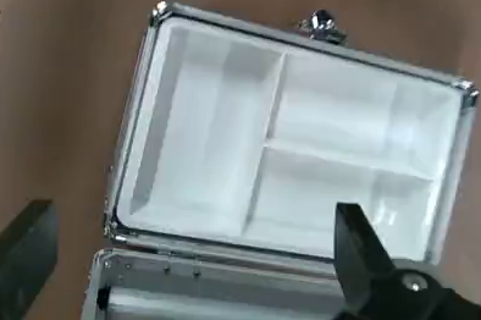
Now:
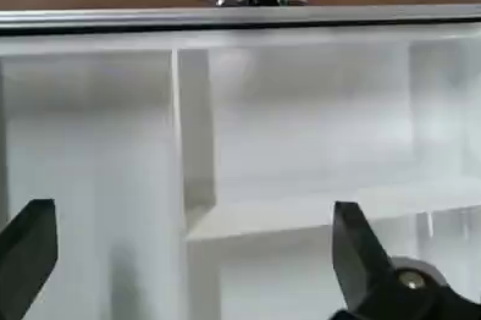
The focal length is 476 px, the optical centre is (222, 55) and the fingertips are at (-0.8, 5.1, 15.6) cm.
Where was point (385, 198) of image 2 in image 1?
[362, 160]
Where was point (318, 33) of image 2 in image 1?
[355, 65]
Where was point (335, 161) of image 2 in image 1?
[339, 135]
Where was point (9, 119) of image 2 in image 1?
[184, 61]
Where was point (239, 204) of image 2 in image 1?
[288, 140]
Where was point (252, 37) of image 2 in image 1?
[323, 58]
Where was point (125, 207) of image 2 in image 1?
[226, 125]
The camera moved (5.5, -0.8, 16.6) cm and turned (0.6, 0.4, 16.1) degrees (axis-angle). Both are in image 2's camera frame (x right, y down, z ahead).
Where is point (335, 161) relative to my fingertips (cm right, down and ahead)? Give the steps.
Match in image 1: (339, 135)
Lens distortion: small
Corrected for the turn = (339, 135) rotated by (-0.6, -0.4, -16.1) degrees = (354, 105)
Parallax in y = 105 - 161 = -56 px
Pixels from centre = 105 - 55 = 50 px
Depth = (focal length · move down - pixels from centre · move ahead) / parallax = (476 · (-0.8) - 50 · 16.6) / (-56) = (-380.8 - 830) / (-56) = -1210.8 / (-56) = 21.6 cm
Right of the camera = (x - centre x) · depth / focal length = (335 - 222) · 21.6 / 476 = 5.1 cm
Down from the camera = (y - centre y) · depth / focal length = (161 - 55) · 21.6 / 476 = 4.8 cm
Offset = (right, down, depth) - fingertips = (5.1, 4.8, 21.6) - (-0.8, 5.1, 15.6) = (5.9, -0.3, 6.0) cm
Would the fingertips close on that exact spot? no
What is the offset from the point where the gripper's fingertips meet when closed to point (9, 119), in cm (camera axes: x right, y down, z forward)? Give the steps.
Match in image 1: (184, 61)
Lens distortion: small
Corrected for the turn = (184, 61) rotated by (-0.6, -0.4, -16.1) degrees = (185, 77)
Parallax in x = 185 - 9 = 176 px
Pixels from centre = 185 - 222 = -37 px
Depth = (focal length · move right - pixels from centre · move ahead) / parallax = (476 · 5.5 - (-37) · 16.6) / 176 = (2618 - (-614.2)) / 176 = 3232.2 / 176 = 18.4 cm
Right of the camera = (x - centre x) · depth / focal length = (9 - 222) · 18.4 / 476 = -8.2 cm
Down from the camera = (y - centre y) · depth / focal length = (119 - 55) · 18.4 / 476 = 2.5 cm
Offset = (right, down, depth) - fingertips = (-8.2, 2.5, 18.4) - (-0.8, 5.1, 15.6) = (-7.4, -2.6, 2.8) cm
Would the fingertips close on that exact spot? no
